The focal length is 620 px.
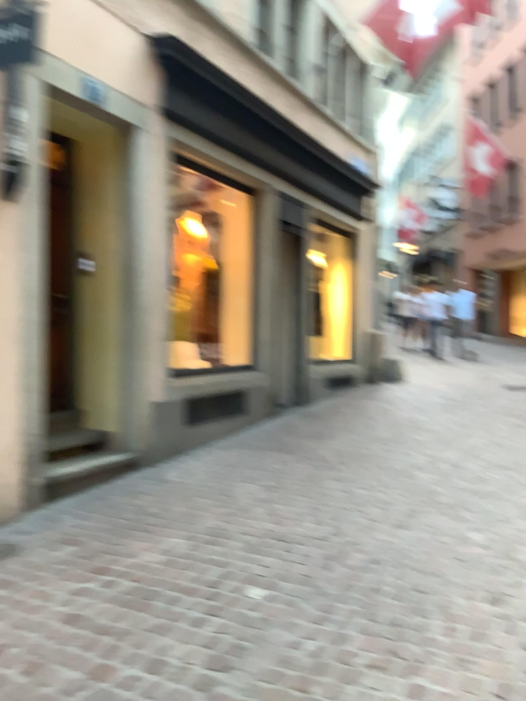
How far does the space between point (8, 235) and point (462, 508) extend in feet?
10.6

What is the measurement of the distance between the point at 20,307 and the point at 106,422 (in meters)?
1.32

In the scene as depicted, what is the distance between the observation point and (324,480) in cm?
434

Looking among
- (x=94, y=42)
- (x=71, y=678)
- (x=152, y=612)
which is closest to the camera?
(x=71, y=678)

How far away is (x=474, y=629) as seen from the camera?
2.35 m

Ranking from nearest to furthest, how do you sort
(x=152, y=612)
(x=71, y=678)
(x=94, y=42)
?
1. (x=71, y=678)
2. (x=152, y=612)
3. (x=94, y=42)

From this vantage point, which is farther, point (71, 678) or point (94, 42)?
point (94, 42)

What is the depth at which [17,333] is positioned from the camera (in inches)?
155

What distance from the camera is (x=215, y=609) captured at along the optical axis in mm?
2579

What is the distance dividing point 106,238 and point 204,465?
76.8 inches

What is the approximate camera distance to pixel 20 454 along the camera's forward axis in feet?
13.0

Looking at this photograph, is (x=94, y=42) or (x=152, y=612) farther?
(x=94, y=42)

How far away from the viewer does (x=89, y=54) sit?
4518 mm

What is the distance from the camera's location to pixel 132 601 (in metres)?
2.67

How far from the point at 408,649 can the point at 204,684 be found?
2.41 feet

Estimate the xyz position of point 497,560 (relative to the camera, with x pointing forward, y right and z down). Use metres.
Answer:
(2.96, 1.12, 1.00)

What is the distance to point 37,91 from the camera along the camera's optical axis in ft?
13.5

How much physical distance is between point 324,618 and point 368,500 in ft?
4.83

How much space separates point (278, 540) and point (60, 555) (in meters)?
1.13

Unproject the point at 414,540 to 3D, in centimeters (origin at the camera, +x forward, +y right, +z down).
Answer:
(322, 78, 99)

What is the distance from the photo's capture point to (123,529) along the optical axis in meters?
3.51

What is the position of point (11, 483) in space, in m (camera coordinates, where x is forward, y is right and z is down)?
(3.89, -1.59, 0.84)
